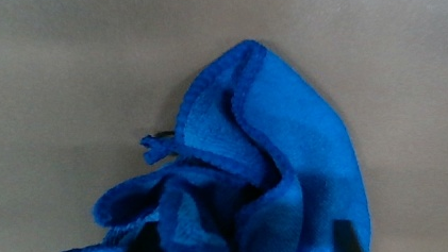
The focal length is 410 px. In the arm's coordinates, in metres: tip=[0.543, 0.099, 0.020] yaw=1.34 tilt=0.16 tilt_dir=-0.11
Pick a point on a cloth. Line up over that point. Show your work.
Cloth: at (254, 189)
Where the gripper would land: (247, 237)
Offset right in the picture ≈ 0.004 m
Offset up in the picture ≈ 0.023 m
Picture right, in the arm's axes = (cos(yaw), sin(yaw)) = (cos(1.34), sin(1.34)) = (0.229, 0.973)
Picture up, in the arm's axes = (-sin(yaw), cos(yaw)) = (-0.973, 0.229)
Move = offset right × picture right + offset up × picture up = 0.004 × (0.229, 0.973) + 0.023 × (-0.973, 0.229) = (-0.021, 0.009) m
New position = tip + move = (0.543, 0.099) + (-0.021, 0.009) = (0.522, 0.108) m
Length of the move = √((-0.021)² + 0.009²) = 0.023 m
Lined up before the move (within 0.02 m)? 0.023 ≥ 0.02, so no
